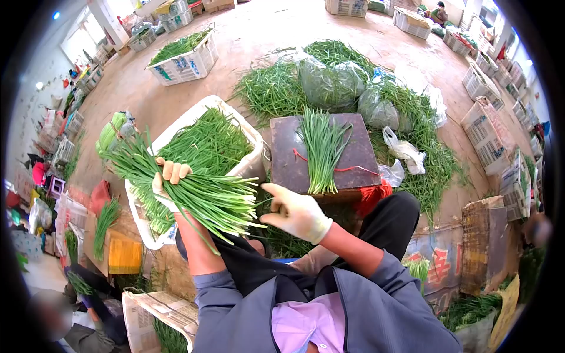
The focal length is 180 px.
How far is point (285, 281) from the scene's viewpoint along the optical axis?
0.387m

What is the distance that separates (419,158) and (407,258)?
22.31 inches

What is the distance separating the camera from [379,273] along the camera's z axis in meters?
0.320

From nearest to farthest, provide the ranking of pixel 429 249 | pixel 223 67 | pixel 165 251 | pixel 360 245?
1. pixel 360 245
2. pixel 429 249
3. pixel 165 251
4. pixel 223 67

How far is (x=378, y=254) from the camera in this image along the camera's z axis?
1.116 ft

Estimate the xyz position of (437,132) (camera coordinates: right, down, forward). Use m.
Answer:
(1.209, -0.353, 0.965)

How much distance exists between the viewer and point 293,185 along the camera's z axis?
0.687 m

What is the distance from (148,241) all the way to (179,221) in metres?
0.408

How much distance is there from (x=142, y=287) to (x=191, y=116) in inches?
47.66

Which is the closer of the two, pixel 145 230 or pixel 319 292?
pixel 319 292

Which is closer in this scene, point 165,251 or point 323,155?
point 323,155

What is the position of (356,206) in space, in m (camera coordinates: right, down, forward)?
(0.366, 0.139, 0.817)

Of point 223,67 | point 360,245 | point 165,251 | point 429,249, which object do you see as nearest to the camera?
point 360,245

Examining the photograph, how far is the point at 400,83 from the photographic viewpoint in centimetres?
103.0

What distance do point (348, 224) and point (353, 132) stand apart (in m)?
0.448

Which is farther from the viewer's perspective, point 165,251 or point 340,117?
point 165,251

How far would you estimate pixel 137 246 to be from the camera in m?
0.860

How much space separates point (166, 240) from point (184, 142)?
449 millimetres

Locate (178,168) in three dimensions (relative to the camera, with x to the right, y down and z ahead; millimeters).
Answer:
(-227, -20, 354)

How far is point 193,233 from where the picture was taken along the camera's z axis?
1.247ft

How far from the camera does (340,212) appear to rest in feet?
2.784

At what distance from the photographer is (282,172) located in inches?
27.96

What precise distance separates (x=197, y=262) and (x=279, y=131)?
2.039ft
